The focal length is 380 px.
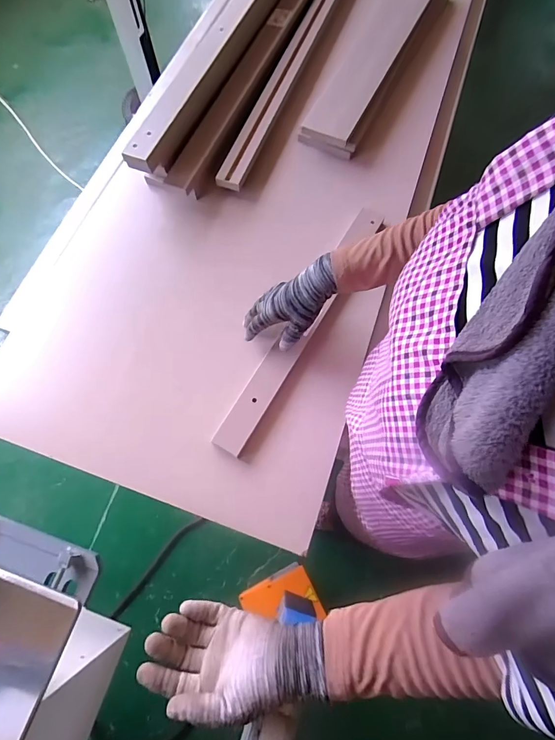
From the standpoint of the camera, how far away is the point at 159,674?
0.38m

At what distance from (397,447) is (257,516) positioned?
323 mm

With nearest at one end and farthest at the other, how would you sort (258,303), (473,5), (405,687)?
1. (405,687)
2. (258,303)
3. (473,5)

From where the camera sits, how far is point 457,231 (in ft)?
1.01

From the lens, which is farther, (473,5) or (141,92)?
(141,92)

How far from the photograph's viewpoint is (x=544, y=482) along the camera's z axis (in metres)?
0.22

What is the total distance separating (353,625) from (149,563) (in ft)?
3.63

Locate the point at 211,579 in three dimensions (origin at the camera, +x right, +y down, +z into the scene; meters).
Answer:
(-0.216, 0.686, 1.251)

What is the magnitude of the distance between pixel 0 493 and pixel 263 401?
126.0 centimetres

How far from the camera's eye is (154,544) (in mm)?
1330

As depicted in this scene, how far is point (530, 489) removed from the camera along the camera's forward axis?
223 mm

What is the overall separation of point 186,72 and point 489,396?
40.30 inches

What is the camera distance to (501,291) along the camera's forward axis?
0.23m

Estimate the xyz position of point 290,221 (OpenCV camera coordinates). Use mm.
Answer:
(30, -341, 876)

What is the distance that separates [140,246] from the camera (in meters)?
0.81

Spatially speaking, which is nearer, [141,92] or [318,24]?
[318,24]

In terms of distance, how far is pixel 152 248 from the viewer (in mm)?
817

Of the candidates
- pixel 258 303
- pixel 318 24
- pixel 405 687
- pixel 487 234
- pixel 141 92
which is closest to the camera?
pixel 487 234

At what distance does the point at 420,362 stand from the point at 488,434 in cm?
11.2

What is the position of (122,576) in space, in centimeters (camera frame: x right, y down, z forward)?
(-50.2, 66.9, 124.5)

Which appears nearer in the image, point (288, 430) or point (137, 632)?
point (288, 430)

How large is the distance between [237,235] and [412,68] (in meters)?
0.63

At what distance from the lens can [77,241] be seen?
0.78 metres
